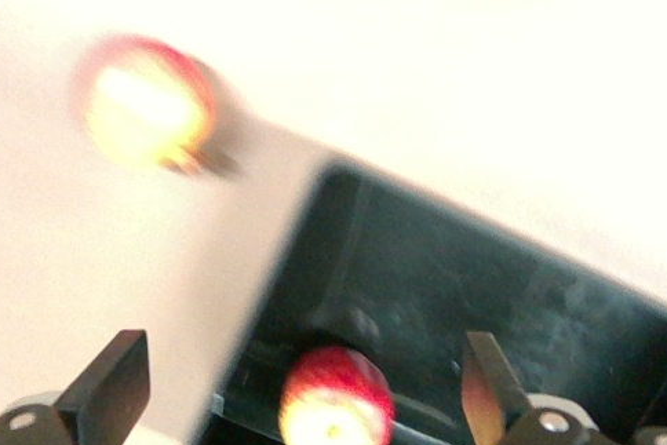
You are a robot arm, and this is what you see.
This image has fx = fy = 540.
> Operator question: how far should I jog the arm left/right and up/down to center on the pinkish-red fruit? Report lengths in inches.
3.8 inches to the left, 3.2 inches up
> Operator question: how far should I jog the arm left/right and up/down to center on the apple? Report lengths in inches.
0.3 inches to the right, 4.1 inches down
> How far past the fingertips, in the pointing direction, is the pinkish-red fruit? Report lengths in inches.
Around 5.5 inches
